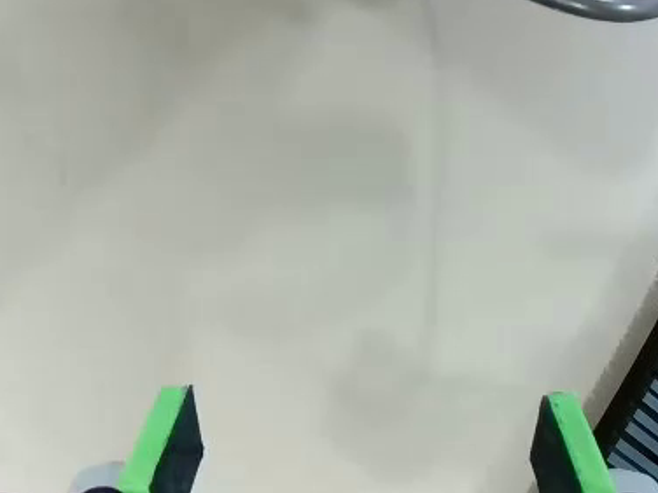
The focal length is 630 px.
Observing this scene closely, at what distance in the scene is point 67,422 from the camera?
0.248 meters

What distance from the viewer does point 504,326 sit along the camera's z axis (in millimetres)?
273

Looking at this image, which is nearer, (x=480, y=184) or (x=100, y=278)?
(x=100, y=278)

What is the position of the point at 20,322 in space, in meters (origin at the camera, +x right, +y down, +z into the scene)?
(-0.135, 0.034, 0.251)

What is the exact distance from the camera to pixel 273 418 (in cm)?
25.8

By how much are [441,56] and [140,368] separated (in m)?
0.198

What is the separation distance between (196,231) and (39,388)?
0.099m

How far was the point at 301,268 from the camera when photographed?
267 millimetres

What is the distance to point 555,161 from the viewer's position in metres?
0.287

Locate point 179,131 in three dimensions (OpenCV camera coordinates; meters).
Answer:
(-0.066, -0.050, 0.269)

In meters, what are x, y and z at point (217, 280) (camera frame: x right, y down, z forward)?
(-0.047, 0.015, 0.263)

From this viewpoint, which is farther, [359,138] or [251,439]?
[359,138]

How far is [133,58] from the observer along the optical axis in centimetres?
27.1

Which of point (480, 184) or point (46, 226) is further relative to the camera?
point (480, 184)

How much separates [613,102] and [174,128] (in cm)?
21.8

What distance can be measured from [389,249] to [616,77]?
156 mm

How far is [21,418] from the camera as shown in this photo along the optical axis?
0.246 metres

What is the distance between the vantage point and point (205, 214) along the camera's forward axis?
0.871 feet

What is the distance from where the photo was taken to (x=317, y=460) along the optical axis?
0.257 meters

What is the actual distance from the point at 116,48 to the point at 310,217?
4.76 inches

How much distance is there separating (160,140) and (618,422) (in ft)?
0.793
